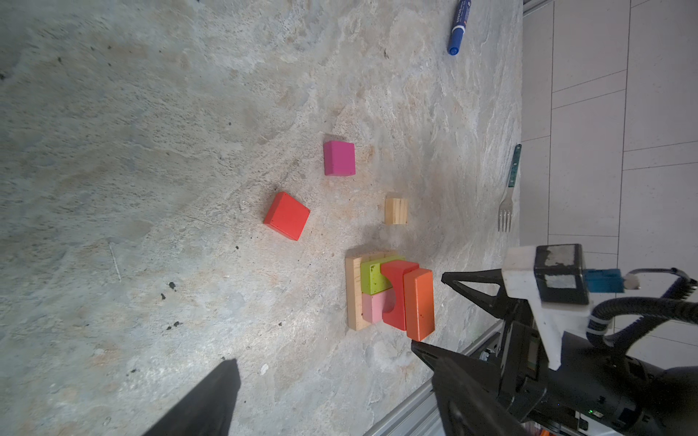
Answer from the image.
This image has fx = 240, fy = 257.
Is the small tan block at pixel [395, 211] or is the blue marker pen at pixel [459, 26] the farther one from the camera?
the blue marker pen
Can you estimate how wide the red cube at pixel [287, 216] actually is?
3.3 cm
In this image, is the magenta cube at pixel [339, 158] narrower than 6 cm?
yes
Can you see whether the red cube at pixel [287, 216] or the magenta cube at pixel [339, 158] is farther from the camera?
the magenta cube
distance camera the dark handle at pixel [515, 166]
57.8 cm
